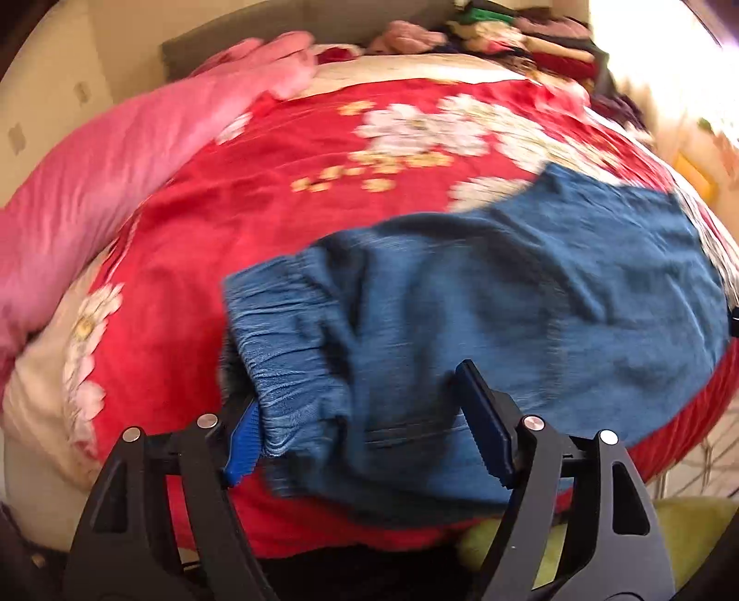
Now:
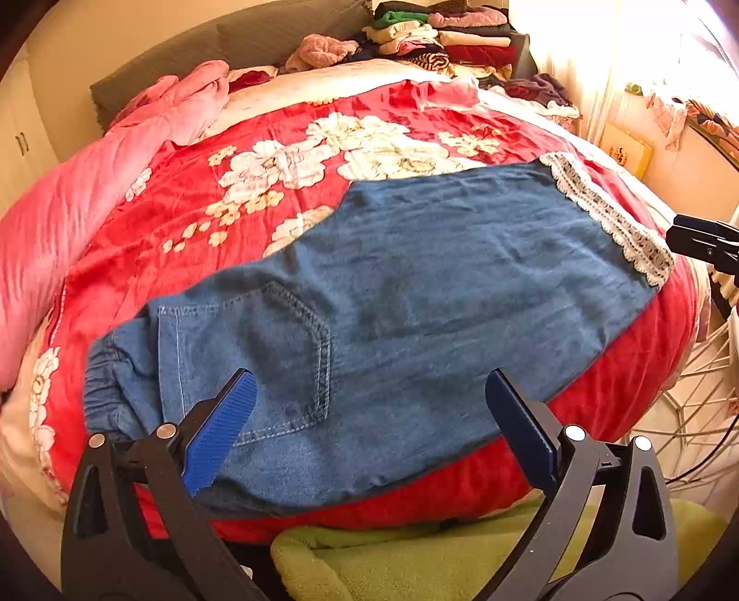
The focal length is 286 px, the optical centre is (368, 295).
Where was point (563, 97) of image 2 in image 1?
[640, 121]
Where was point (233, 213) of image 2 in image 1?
[390, 163]
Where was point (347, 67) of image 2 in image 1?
[436, 57]
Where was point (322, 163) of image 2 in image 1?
[478, 138]
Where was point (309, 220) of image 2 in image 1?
[490, 187]
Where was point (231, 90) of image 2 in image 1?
[318, 62]
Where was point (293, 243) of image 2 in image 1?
[494, 207]
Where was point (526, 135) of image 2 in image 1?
[638, 156]
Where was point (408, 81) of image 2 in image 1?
[527, 81]
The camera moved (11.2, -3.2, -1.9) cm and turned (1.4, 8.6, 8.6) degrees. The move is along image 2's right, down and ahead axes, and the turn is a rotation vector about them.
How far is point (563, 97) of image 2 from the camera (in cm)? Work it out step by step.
Same point in image 1: (640, 121)
Lens distortion: too large to triangulate
Depth by eye ≈ 102.3 cm
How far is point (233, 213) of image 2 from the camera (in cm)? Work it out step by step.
Same point in image 1: (390, 163)
Lens distortion: too large to triangulate
Depth by eye ≈ 27.9 cm
